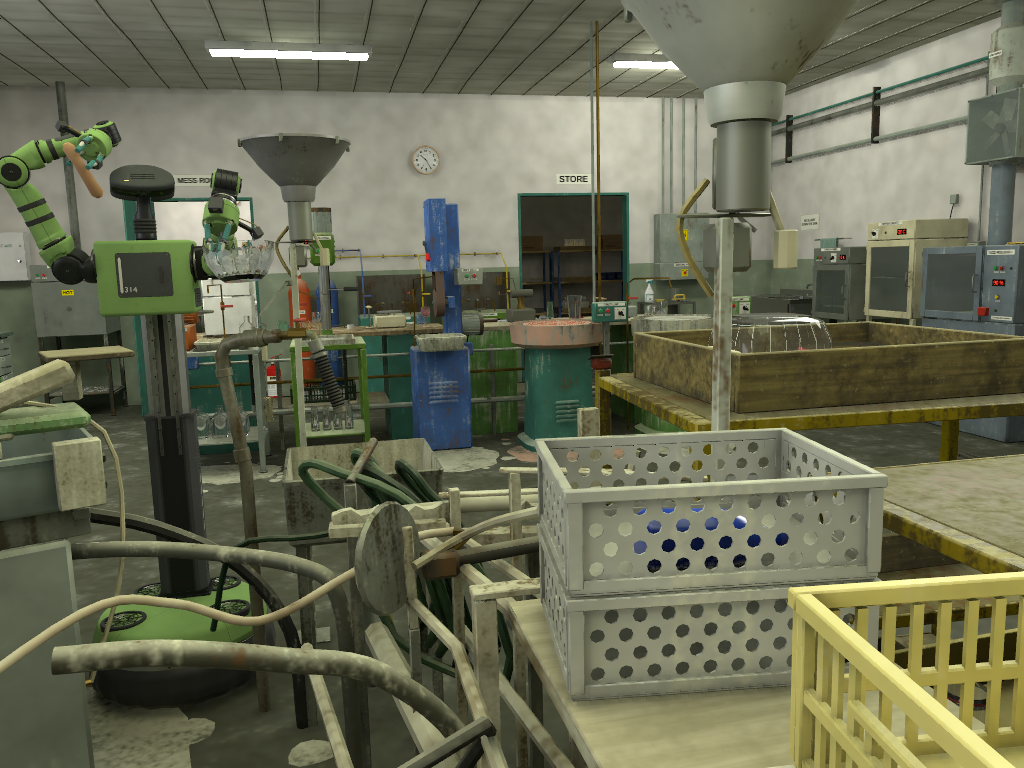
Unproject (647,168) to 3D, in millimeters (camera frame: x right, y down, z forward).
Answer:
(1540, -2450, 9391)

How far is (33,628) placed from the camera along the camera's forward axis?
6.503ft

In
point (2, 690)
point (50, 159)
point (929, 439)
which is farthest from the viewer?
point (929, 439)

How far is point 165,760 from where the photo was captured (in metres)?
2.307

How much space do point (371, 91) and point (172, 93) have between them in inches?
76.77

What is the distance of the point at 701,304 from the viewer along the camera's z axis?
9767mm

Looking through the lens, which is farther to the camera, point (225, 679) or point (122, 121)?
point (122, 121)

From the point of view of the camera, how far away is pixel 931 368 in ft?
5.594

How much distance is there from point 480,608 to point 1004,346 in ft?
4.105

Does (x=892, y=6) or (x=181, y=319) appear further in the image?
(x=892, y=6)

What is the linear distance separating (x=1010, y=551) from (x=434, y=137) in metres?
8.398

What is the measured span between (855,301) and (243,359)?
538.4 cm

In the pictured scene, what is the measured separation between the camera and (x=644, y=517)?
3.023 feet

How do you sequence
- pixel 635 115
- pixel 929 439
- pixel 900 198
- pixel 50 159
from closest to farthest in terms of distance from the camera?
1. pixel 50 159
2. pixel 929 439
3. pixel 900 198
4. pixel 635 115

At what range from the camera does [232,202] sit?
2043mm

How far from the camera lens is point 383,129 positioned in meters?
8.681

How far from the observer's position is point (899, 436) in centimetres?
611.4

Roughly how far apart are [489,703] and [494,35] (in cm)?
620.7

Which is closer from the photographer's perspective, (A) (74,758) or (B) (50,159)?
(A) (74,758)

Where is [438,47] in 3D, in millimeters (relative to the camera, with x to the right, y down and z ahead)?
(-614, -2810, 6898)

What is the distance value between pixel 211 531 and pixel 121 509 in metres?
2.289

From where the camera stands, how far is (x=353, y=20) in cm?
607.7

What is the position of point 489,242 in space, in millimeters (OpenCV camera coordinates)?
(-248, -1558, 9098)
